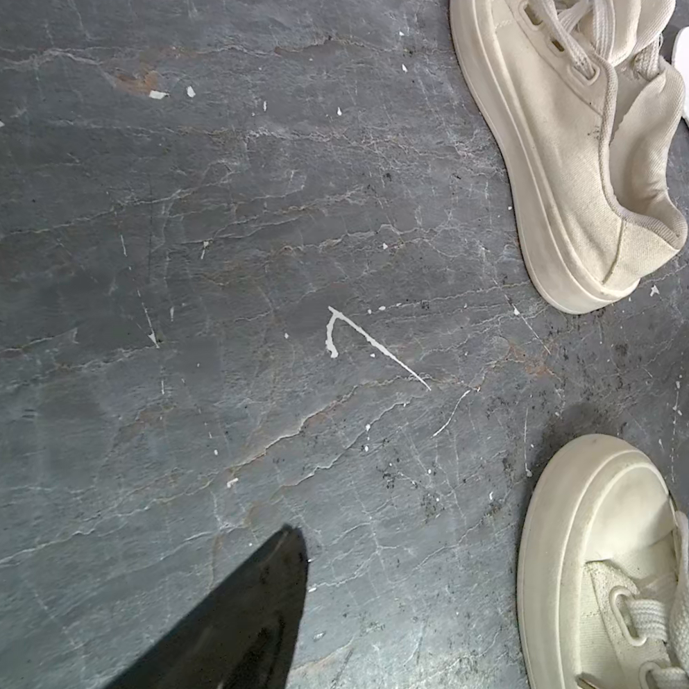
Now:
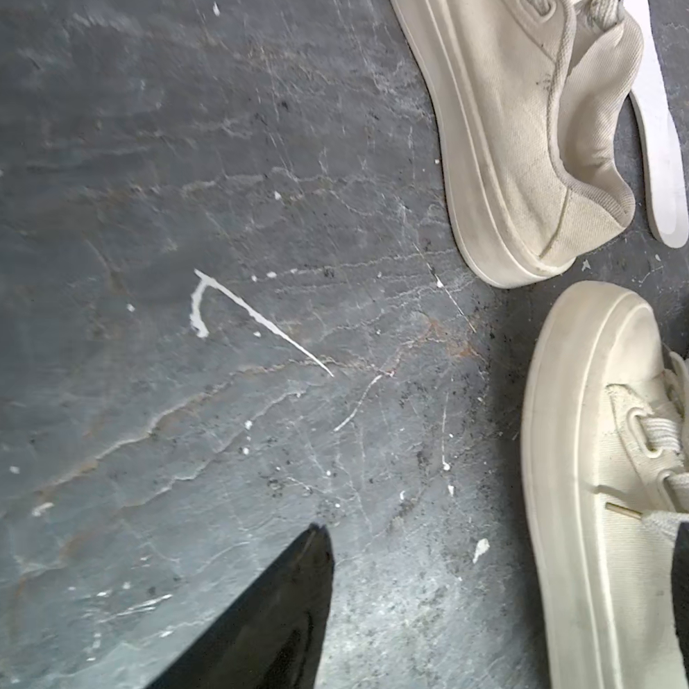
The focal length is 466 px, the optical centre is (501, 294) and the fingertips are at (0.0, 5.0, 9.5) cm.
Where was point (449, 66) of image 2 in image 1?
[516, 128]
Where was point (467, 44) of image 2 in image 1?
[529, 110]
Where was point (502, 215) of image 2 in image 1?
[567, 248]
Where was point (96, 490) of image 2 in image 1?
[265, 472]
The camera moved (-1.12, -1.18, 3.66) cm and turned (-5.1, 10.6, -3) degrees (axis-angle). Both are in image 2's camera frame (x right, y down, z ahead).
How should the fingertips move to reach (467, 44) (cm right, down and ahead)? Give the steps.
Same point in image 1: (529, 110)
Lens distortion: small, but non-square pixels can throw off triangulation
Depth: about 23.9 cm
Right of the camera: about -1.8 cm
Down from the camera: about -12.0 cm
Offset = (right, down, depth) - fingertips = (-1.8, -12.0, 23.9) - (0.0, 5.0, 9.5) = (-1.8, -17.0, 14.4) cm
Would the fingertips close on that exact spot? no
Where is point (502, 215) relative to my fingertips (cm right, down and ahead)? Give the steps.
Same point in image 1: (567, 248)
Lens distortion: small
With the camera's turn undone = (567, 248) rotated by (5.1, -10.6, 3) degrees = (484, 207)
Disparity in x = 484 - 502 = -18 px
Pixels from centre = 484 - 501 = -17 px
Depth = (focal length * move right - pixels from centre * move ahead) / disparity = (466 * (-1.12) - (-17) * 3.66) / (-18) = (-521.92 - (-62.22)) / (-18) = -459.7 / (-18) = 25.5 cm
Right of the camera: about 0.1 cm
Down from the camera: about -4.1 cm
Offset = (right, down, depth) - fingertips = (0.1, -4.1, 25.5) - (0.0, 5.0, 9.5) = (0.1, -9.1, 16.0) cm
Would the fingertips close on that exact spot? no
